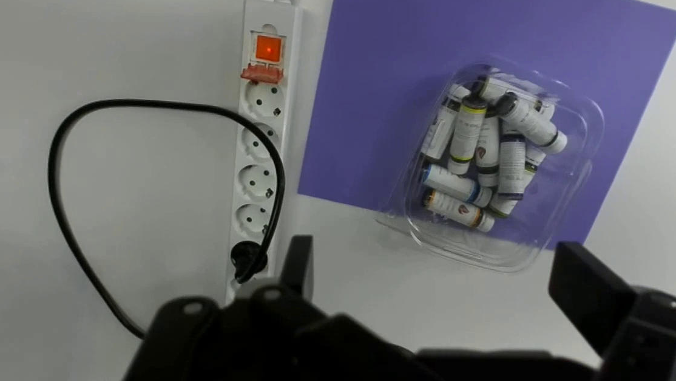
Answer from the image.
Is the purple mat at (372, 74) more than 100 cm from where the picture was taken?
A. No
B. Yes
A.
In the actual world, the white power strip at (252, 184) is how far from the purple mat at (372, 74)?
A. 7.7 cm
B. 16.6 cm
B.
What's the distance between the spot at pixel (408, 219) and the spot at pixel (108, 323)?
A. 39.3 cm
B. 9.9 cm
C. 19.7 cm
A.
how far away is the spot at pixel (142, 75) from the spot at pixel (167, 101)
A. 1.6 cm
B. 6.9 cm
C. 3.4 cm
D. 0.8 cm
C.
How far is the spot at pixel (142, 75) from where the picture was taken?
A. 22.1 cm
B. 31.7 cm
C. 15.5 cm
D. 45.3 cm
D.
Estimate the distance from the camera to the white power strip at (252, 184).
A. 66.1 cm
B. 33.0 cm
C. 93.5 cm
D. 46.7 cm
D.
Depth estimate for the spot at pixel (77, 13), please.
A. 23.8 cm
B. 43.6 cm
B.
